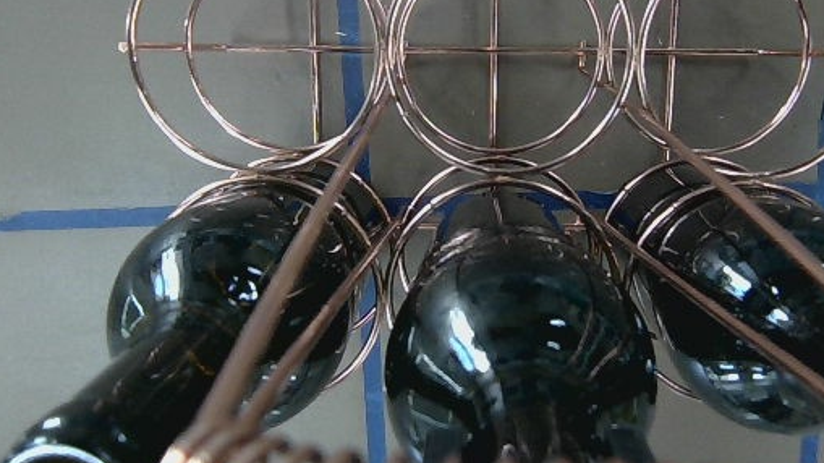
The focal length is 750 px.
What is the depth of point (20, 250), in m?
0.384
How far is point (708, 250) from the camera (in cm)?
23.6
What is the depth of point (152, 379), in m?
0.153
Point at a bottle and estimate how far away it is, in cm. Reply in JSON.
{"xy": [533, 392], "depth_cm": 15.7}
